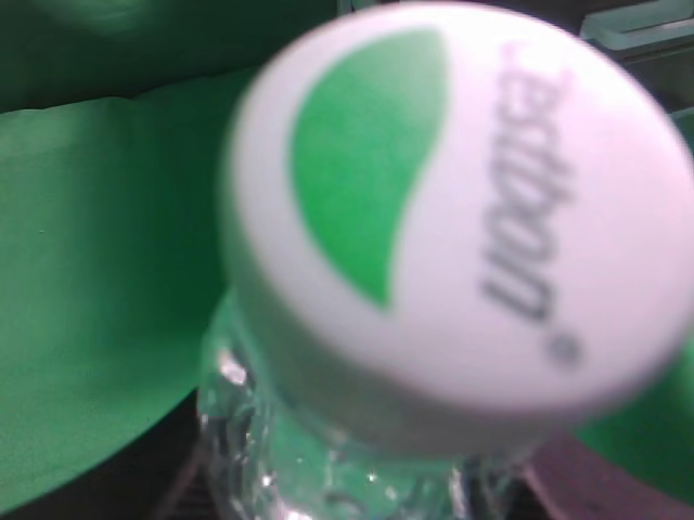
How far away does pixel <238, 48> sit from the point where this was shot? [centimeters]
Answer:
61.0 cm.
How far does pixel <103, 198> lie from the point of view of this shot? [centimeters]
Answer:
51.0 cm.
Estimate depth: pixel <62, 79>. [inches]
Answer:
22.4 in.
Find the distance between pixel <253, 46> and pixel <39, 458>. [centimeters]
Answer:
45.9 cm.
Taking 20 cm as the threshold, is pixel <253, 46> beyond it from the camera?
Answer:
Yes.
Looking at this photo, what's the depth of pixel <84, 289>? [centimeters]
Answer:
45.0 cm.
